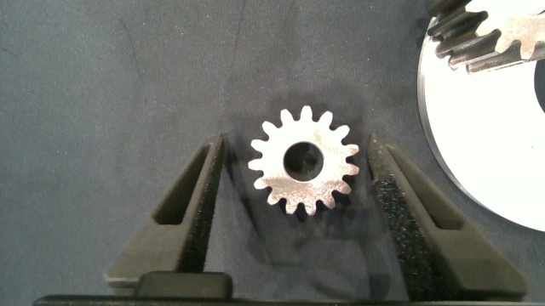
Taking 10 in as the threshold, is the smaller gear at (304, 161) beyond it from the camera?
No
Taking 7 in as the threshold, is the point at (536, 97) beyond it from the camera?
No
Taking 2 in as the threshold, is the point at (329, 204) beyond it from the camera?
Yes
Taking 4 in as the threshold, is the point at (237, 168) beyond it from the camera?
Yes
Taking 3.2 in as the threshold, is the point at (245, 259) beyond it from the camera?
Yes
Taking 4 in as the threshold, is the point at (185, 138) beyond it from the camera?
Yes
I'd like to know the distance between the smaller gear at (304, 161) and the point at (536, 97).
The distance is about 4 in.
